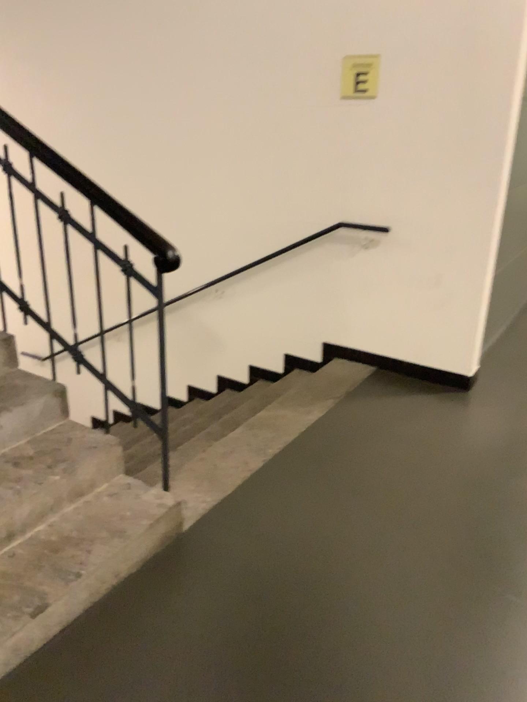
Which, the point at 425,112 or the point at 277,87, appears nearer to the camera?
the point at 425,112

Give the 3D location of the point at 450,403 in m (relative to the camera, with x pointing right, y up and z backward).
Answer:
(1.06, -0.34, -3.31)

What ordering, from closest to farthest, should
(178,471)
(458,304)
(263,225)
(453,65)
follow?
(178,471)
(453,65)
(458,304)
(263,225)

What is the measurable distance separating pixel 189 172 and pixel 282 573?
2.92 meters

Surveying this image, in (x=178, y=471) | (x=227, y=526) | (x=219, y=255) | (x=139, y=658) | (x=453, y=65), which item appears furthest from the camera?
(x=219, y=255)

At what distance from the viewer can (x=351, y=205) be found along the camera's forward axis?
3525 mm

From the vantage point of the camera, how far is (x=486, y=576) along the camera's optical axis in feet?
6.72

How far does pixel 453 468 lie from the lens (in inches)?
105

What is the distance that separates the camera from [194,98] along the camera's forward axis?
12.8ft

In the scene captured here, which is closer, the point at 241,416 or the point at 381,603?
the point at 381,603

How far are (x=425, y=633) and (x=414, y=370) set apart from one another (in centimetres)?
202

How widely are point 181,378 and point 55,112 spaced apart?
232cm

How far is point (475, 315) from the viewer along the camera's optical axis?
3311 millimetres

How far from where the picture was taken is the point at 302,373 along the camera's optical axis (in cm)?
378

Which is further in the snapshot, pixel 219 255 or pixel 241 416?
pixel 219 255

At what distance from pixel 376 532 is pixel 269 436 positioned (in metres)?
0.82

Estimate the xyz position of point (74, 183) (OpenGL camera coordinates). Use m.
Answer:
(-0.62, 0.53, -1.95)

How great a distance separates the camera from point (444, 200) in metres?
3.22

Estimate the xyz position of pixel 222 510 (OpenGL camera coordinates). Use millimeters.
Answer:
(-160, -669, -2357)

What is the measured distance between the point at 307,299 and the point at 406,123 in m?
1.23

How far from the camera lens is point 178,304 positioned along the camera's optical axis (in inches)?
176

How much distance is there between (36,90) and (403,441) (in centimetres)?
394

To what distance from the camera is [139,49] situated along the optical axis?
13.2 ft
